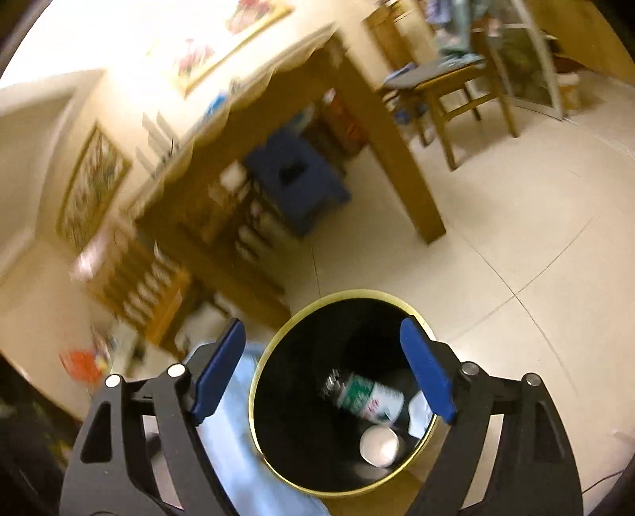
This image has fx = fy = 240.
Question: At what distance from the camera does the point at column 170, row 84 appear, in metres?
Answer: It's roughly 1.428 metres from the lens.

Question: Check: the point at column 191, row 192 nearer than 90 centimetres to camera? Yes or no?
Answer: Yes

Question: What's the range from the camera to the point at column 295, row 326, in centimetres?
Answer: I'd estimate 31.7 centimetres.

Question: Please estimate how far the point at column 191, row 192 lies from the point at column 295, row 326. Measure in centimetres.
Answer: Estimated: 52.4 centimetres.

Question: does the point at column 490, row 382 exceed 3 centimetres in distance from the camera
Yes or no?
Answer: Yes

